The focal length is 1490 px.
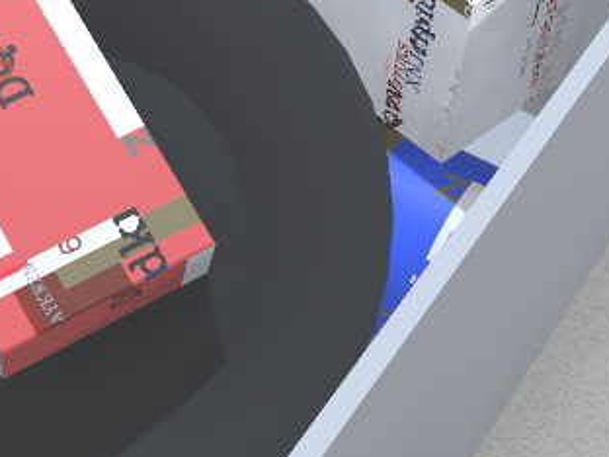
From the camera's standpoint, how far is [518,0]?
48.0 centimetres

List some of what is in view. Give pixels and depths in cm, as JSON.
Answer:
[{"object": "plate", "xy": [127, 393], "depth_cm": 44.0}, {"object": "box", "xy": [26, 170], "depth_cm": 42.2}]

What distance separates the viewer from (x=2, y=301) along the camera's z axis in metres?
0.41

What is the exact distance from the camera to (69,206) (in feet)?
1.38

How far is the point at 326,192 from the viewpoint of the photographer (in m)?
0.44

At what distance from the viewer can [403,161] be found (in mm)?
512

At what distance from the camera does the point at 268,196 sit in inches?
17.79

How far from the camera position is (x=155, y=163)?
42.9 centimetres
